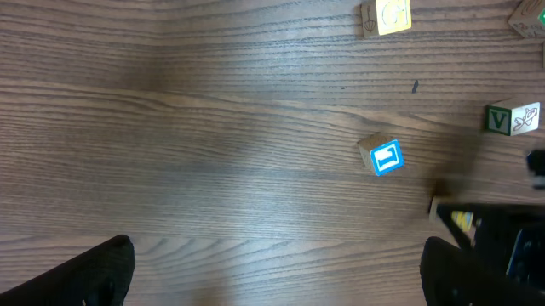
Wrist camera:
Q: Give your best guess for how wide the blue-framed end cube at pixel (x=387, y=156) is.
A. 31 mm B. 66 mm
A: A.
